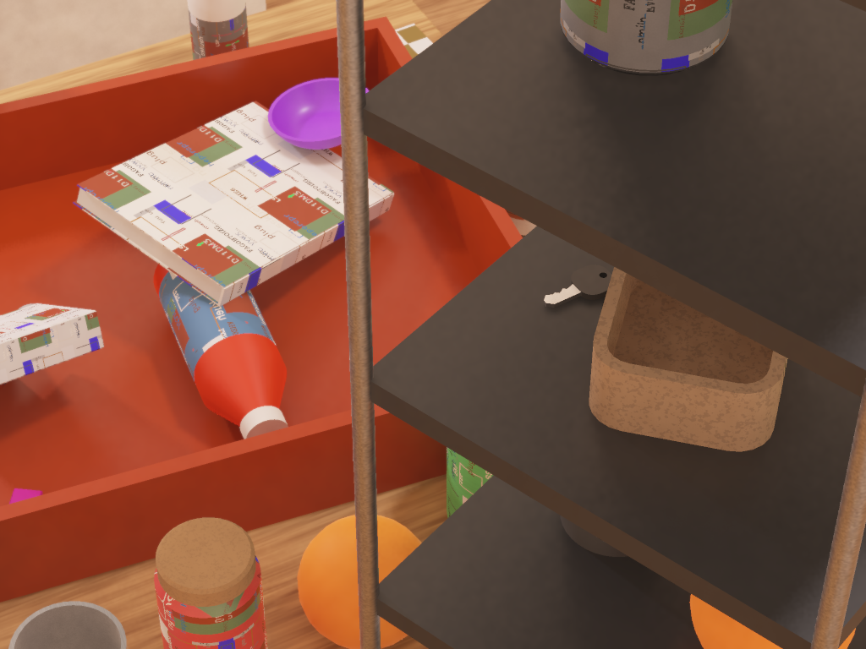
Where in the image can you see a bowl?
(309,114)

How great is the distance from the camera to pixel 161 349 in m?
1.516

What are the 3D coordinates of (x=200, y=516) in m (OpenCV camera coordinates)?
(-0.149, 0.123, 1.375)

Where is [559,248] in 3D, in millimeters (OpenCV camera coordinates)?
(64, -38, 1087)

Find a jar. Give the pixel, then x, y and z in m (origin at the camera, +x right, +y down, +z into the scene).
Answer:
[210,587], at (-0.123, 0.145, 1.181)

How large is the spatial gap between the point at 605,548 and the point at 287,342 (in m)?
0.431

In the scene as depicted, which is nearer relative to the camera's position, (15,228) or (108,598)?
(108,598)

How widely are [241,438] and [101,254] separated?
0.217 m

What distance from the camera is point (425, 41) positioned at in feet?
5.832

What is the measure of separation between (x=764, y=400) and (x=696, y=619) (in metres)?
0.158

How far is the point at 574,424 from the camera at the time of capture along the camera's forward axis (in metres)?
1.001

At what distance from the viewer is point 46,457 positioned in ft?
4.734

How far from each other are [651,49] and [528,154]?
0.242 feet

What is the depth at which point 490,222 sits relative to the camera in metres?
1.515

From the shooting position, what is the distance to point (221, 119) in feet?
5.268

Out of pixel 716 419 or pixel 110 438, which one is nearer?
pixel 716 419

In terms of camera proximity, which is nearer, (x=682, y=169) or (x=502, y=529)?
(x=682, y=169)

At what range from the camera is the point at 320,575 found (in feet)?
4.244

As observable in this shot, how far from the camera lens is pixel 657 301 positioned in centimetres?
105.6
